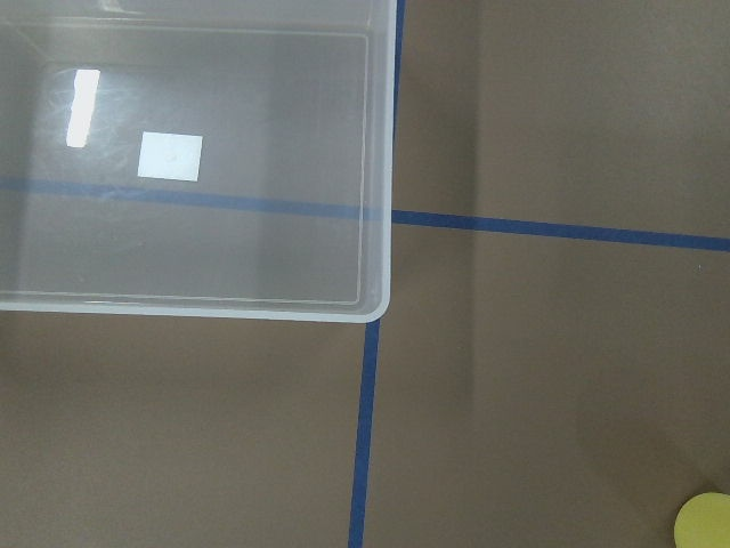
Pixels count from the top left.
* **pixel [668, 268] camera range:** 39.6 cm
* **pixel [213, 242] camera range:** 39.0 cm
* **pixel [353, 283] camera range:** 38.9 cm
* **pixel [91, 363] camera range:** 37.7 cm
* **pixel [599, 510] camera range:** 37.4 cm
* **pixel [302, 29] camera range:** 40.8 cm
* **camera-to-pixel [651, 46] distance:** 41.7 cm
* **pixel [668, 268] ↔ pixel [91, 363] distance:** 42.8 cm
